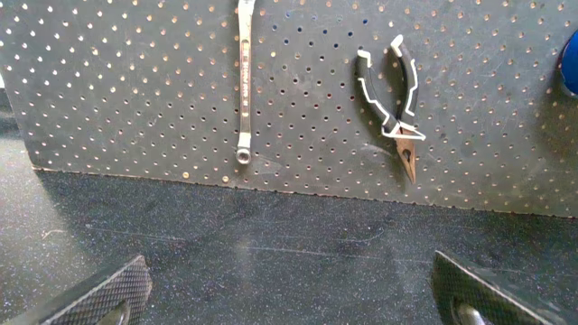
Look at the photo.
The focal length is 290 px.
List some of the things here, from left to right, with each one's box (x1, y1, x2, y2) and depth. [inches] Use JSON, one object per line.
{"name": "black pegboard", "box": [0, 0, 578, 216], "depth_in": 13.1}
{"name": "silver wrench", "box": [236, 0, 256, 164], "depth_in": 13.1}
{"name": "needle nose pliers", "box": [357, 34, 425, 183], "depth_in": 12.6}

